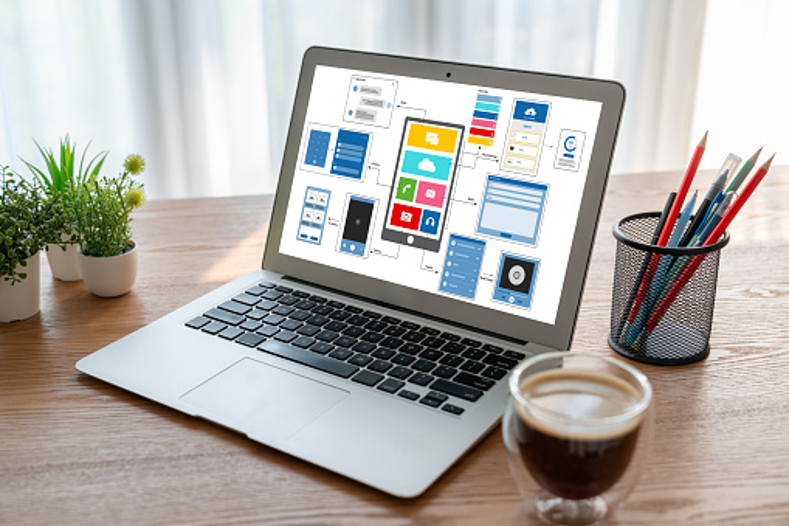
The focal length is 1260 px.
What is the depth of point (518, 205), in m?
0.978
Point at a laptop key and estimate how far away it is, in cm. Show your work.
Location: (309, 359)
Endpoints: (261, 343), (354, 373)
Apparent size = √((354 - 261)² + (373 - 343)²) = 98 px
True size ≈ 7.4 cm
Depth = focal length · true size / apparent size = 1260 · 7.4 / 98 = 95.1 cm
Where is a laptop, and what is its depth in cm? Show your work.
Location: (392, 267)
Endpoints: (225, 425), (606, 81)
Apparent size = √((606 - 225)² + (425 - 81)²) = 513 px
True size ≈ 40.1 cm
Depth = focal length · true size / apparent size = 1260 · 40.1 / 513 = 98.5 cm
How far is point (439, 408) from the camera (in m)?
0.885
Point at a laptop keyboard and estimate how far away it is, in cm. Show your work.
Location: (360, 346)
Endpoints: (189, 321), (503, 377)
Apparent size = √((503 - 189)² + (377 - 321)²) = 319 px
True size ≈ 24.5 cm
Depth = focal length · true size / apparent size = 1260 · 24.5 / 319 = 96.8 cm
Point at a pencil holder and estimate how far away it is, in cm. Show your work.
Location: (661, 295)
Endpoints: (651, 213), (670, 363)
Apparent size = √((670 - 651)² + (363 - 213)²) = 151 px
True size ≈ 11.5 cm
Depth = focal length · true size / apparent size = 1260 · 11.5 / 151 = 96.0 cm
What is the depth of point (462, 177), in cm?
100.7
